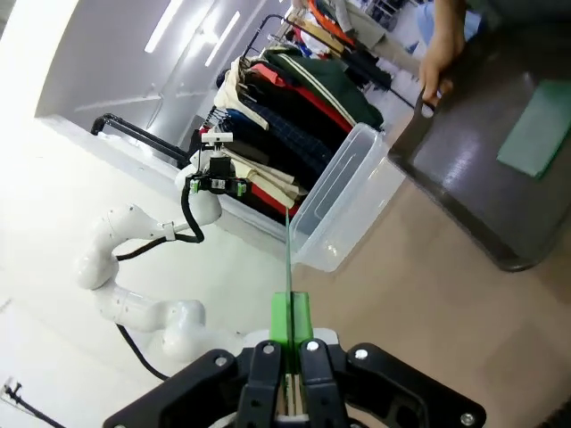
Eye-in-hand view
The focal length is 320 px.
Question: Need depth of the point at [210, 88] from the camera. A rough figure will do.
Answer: 5.71 m

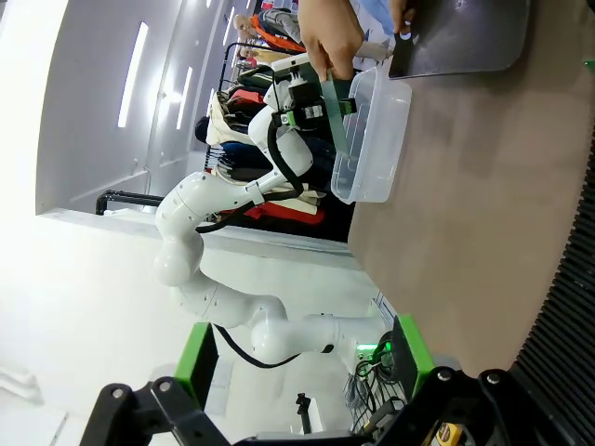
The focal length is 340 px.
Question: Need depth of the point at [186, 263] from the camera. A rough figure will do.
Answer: 0.77 m

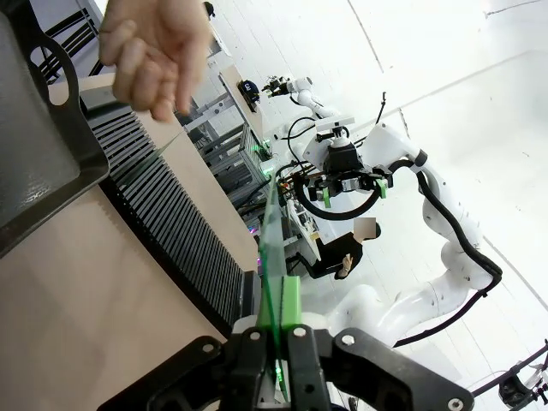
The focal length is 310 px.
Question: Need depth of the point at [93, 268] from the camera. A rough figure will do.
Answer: 0.30 m

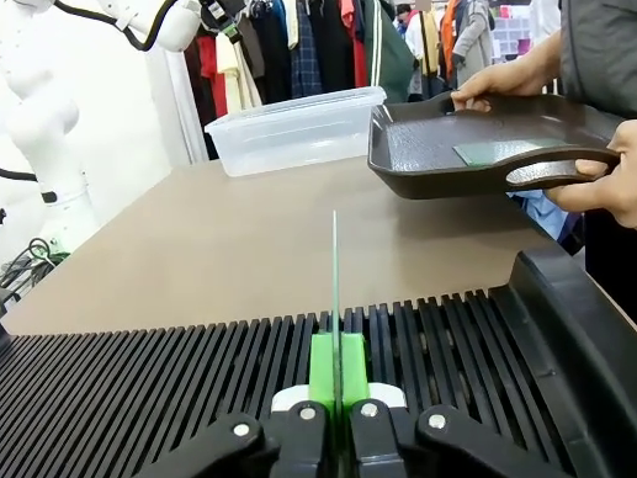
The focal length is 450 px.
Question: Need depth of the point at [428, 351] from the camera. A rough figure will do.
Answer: 0.24 m

